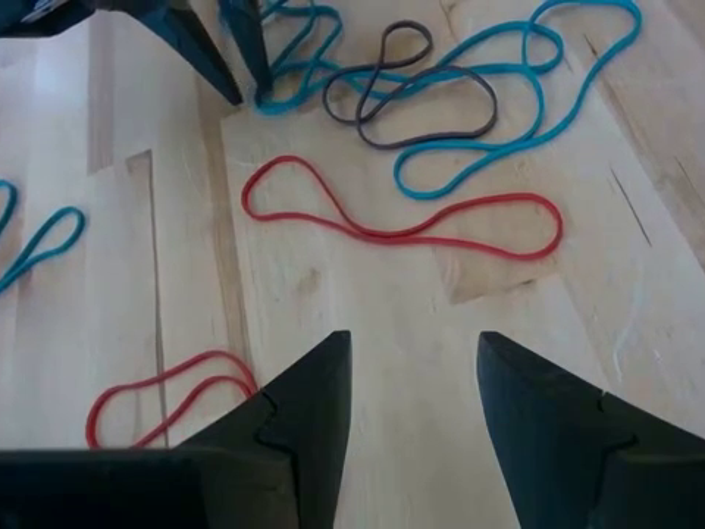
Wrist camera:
The point at (610,174) lies at roughly 0.186 meters from the camera.
The point at (78,388) lies at roughly 0.227 meters from the camera.
The point at (482,163) lies at roughly 0.204 meters from the camera.
The point at (15,235) lies at roughly 0.279 meters from the camera.
The point at (97,243) lies at roughly 0.257 meters from the camera.
